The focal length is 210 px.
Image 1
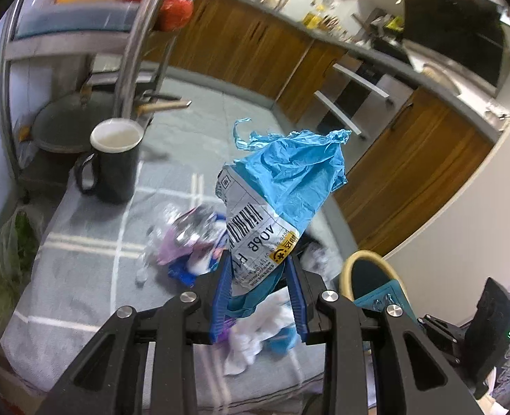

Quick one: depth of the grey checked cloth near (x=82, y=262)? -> Approx. 0.212 m
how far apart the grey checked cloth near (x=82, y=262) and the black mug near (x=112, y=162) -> Approx. 0.144 m
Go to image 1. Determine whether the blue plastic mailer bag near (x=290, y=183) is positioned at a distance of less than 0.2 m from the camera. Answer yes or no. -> Yes
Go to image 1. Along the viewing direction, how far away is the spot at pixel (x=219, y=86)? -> Approx. 1.435 m
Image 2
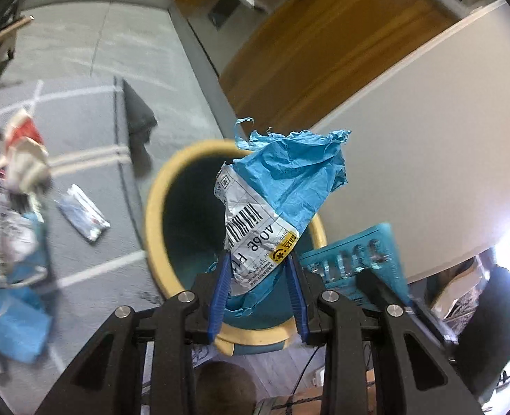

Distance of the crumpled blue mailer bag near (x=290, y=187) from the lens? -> Approx. 0.114 m
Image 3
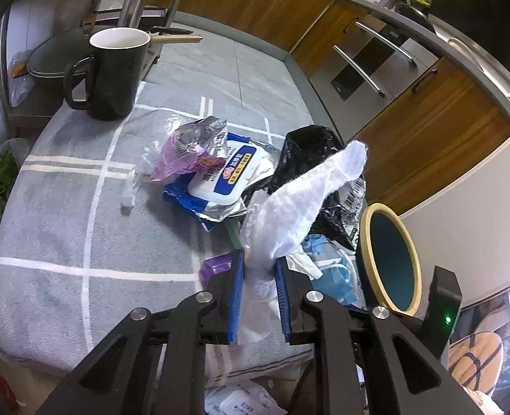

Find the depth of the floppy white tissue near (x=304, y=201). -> Approx. 0.092 m
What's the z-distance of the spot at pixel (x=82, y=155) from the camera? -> Approx. 0.186 m
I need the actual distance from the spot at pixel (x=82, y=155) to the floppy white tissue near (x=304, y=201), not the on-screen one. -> Approx. 0.252 m
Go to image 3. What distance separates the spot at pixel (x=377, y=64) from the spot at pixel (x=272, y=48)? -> Approx. 0.948 m
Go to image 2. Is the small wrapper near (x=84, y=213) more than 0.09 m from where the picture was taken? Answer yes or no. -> Yes
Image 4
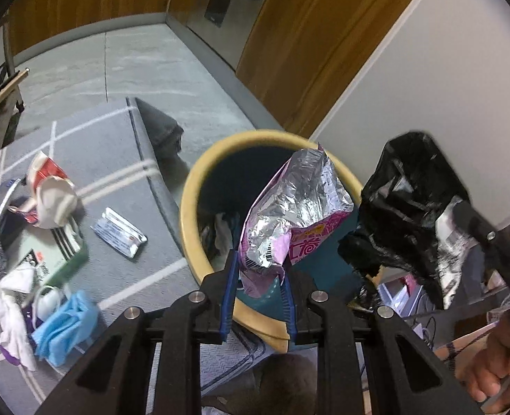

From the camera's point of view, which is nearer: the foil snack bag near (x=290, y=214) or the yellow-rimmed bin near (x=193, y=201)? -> The foil snack bag
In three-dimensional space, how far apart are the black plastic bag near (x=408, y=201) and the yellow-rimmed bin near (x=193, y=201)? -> Approx. 0.180 m
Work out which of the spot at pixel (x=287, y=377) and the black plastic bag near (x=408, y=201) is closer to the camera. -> The black plastic bag near (x=408, y=201)
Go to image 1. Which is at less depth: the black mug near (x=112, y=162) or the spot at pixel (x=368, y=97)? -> The black mug near (x=112, y=162)
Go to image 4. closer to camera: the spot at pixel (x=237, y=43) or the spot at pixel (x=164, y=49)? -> The spot at pixel (x=237, y=43)
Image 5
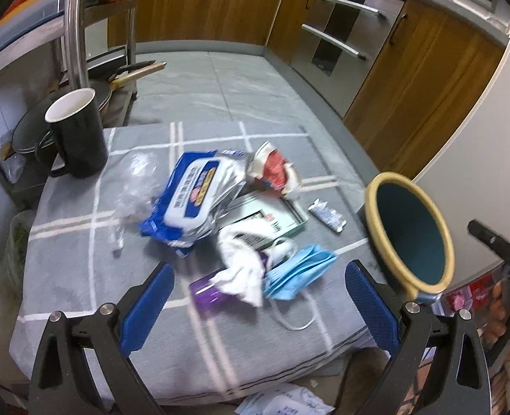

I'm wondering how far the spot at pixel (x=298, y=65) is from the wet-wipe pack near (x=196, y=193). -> Approx. 1.145 m
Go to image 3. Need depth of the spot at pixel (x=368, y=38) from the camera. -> Approx. 0.703 m
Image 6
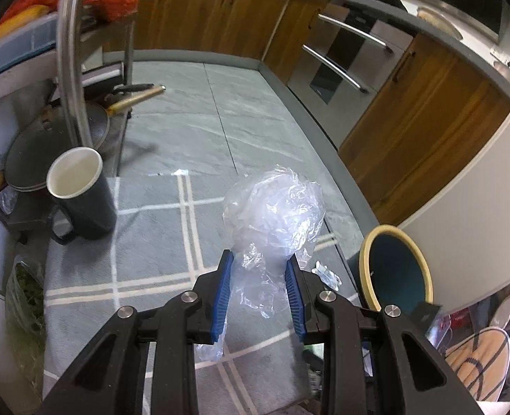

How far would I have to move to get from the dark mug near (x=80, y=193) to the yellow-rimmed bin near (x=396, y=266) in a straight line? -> Approx. 0.659 m
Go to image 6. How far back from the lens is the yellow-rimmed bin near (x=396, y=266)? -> Approx. 0.464 m
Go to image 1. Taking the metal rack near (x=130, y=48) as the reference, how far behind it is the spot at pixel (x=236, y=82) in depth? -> Approx. 1.224 m
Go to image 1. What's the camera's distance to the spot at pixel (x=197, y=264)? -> Approx. 0.276 m
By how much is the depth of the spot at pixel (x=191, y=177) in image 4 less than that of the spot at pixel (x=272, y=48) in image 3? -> 1.103 m
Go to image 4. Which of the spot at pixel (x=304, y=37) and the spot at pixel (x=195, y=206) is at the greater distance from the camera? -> The spot at pixel (x=304, y=37)
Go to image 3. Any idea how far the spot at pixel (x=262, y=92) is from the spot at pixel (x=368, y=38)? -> Approx. 0.646 m
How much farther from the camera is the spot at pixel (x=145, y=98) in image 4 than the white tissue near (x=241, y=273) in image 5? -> 0.396 m
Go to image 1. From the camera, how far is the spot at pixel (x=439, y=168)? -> Approx. 0.489 m
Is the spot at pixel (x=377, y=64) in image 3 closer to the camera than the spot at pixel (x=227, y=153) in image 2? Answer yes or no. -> No
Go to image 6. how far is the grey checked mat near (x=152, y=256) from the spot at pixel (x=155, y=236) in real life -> Approx. 0.032 m
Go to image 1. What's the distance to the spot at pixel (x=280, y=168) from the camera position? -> Approx. 0.111 m
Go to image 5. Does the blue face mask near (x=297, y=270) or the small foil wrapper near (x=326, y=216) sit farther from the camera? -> The small foil wrapper
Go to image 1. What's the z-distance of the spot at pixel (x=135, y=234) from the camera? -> Approx. 0.285 m
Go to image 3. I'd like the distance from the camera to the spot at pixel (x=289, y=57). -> Approx. 1.353 m
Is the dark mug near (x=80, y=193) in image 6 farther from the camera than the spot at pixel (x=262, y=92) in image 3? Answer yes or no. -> No
